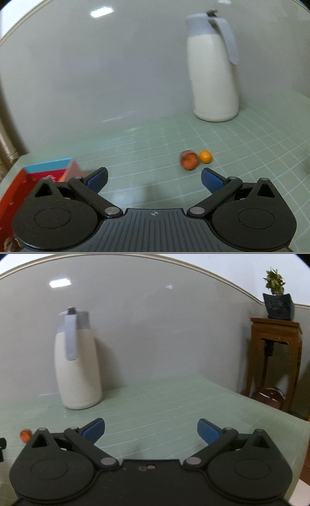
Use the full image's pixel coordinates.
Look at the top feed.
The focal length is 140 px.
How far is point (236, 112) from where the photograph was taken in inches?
13.08

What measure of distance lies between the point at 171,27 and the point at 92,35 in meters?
0.232

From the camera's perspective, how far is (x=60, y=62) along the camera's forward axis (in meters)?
0.354

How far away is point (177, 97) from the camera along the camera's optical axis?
43.3cm

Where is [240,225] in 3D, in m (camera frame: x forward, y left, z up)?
(0.044, -0.037, -0.039)

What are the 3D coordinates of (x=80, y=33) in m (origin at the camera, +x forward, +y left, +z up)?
(0.321, 0.227, 0.307)

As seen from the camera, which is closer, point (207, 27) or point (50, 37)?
point (207, 27)

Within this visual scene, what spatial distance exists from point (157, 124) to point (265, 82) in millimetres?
452

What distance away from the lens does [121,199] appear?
20.2 cm

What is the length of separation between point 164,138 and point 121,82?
0.217m

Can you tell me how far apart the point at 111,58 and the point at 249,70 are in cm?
45.8

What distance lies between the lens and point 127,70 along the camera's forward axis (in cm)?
38.9

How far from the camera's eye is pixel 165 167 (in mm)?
246

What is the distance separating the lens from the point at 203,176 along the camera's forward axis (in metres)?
0.127

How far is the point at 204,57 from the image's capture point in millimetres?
269

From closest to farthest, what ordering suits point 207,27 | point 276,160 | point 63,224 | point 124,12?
point 63,224
point 276,160
point 207,27
point 124,12

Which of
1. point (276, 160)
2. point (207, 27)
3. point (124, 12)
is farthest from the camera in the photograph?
point (124, 12)

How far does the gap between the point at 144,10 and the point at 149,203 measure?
0.470 m

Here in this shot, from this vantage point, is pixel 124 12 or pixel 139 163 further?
pixel 124 12

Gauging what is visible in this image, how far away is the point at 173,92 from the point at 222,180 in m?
0.365

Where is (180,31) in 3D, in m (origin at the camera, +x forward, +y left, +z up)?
(0.340, -0.077, 0.298)

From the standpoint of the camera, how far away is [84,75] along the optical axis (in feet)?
1.261

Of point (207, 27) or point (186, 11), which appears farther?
point (186, 11)
